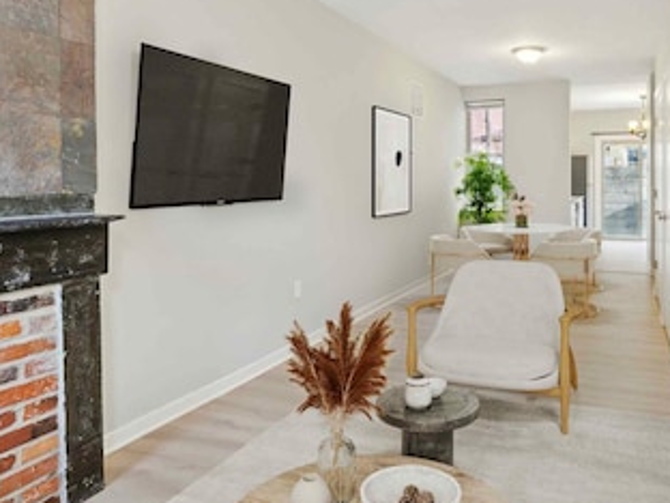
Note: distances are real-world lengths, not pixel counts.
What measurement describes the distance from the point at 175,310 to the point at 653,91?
5398 millimetres

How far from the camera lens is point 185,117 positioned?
3.20 m

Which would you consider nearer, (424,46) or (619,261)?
(424,46)

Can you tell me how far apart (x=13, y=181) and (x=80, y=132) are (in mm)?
358

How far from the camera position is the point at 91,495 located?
2.75 meters

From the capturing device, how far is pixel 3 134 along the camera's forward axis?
2.43 metres

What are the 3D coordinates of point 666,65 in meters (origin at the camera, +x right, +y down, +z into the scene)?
(2.78, -1.55, 4.49)

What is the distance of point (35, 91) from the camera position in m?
2.52

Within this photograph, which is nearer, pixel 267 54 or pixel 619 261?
pixel 267 54

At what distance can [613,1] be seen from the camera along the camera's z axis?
4.01 m

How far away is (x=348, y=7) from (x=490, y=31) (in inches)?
53.6

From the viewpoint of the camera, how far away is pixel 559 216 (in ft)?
24.7

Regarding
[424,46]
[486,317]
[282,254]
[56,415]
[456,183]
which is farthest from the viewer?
[456,183]

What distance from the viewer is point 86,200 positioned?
8.85 ft

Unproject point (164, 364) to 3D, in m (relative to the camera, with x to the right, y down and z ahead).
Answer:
(-0.83, 0.55, 3.39)

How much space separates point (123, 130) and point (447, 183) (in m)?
5.03

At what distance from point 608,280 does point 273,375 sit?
467 cm

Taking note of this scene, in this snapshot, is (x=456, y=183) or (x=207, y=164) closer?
(x=207, y=164)

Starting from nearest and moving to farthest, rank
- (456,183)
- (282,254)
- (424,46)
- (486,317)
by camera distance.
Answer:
(486,317), (282,254), (424,46), (456,183)

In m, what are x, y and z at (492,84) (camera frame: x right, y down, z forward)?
(2.12, -2.23, 7.58)

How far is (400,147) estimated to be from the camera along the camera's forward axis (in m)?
6.01

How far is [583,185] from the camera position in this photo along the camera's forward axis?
10.6m

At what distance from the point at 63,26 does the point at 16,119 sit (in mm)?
439
